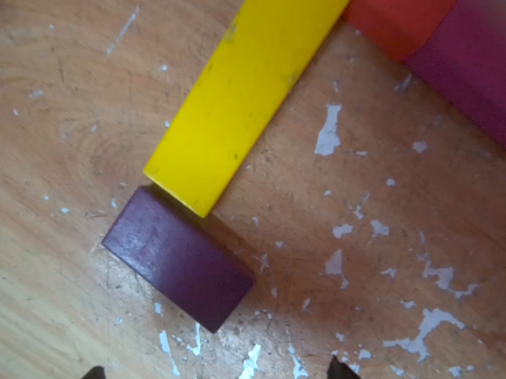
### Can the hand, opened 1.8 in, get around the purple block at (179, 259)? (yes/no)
Yes

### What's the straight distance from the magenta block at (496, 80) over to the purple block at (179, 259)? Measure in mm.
They're about 130 mm apart.

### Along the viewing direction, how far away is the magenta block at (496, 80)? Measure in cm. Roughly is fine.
9 cm.

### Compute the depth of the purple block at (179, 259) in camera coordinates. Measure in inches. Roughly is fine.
Approximately 4 in.

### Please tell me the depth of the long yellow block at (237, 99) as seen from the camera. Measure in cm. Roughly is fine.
That's 10 cm.

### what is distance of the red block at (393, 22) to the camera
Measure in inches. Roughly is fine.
Its depth is about 4 in.

